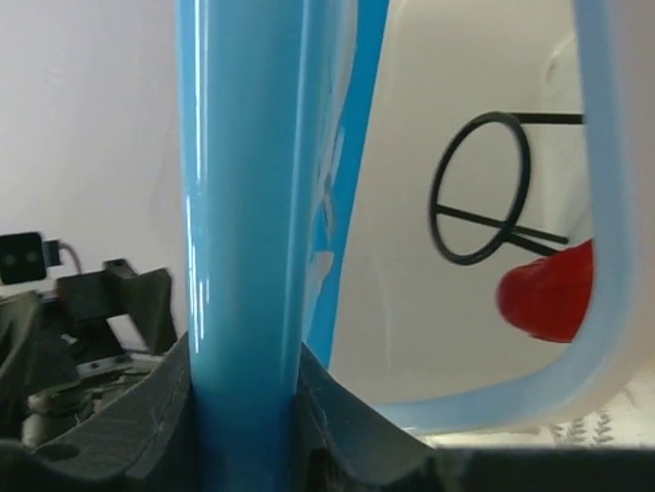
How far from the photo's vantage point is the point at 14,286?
43.8cm

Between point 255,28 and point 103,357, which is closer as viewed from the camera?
point 255,28

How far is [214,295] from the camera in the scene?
0.286 feet

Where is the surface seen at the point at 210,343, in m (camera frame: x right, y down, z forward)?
(-0.019, 0.016, 0.091)

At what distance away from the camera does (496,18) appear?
45.7 cm

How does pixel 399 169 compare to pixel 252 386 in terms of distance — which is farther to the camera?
pixel 399 169

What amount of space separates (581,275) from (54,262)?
0.400 m

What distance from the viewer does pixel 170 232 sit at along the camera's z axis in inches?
30.31

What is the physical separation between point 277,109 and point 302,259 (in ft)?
0.076

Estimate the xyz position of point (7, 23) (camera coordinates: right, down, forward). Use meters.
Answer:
(-0.328, -0.229, 0.558)

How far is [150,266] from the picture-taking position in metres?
0.798

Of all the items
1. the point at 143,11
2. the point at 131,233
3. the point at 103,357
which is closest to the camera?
the point at 103,357

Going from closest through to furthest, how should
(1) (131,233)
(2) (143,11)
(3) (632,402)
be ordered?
(3) (632,402)
(2) (143,11)
(1) (131,233)

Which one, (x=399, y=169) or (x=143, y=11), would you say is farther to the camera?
(x=143, y=11)

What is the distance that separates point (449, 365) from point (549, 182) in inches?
6.80

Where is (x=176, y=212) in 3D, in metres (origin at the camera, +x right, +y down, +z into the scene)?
(-0.201, -0.044, 0.749)

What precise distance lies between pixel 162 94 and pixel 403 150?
34.0 centimetres

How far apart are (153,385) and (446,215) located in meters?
0.293

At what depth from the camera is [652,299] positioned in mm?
164

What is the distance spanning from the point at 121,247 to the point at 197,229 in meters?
0.735

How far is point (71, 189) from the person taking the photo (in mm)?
697

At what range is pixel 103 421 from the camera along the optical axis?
0.078 metres

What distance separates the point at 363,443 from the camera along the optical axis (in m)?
0.072
